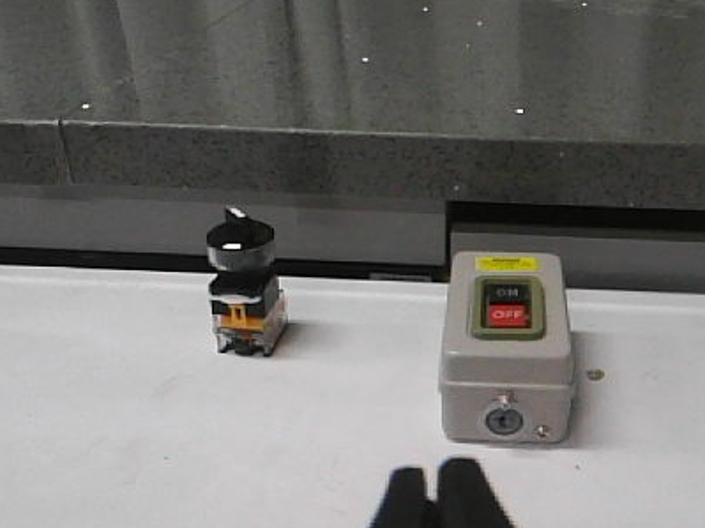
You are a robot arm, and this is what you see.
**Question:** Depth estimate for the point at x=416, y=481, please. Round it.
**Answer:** 11 cm

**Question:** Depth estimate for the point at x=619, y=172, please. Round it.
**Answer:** 47 cm

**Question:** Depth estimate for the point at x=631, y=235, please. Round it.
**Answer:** 50 cm

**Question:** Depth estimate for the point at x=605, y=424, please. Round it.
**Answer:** 40 cm

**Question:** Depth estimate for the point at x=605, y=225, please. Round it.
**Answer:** 51 cm

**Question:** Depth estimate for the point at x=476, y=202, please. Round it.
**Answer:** 51 cm

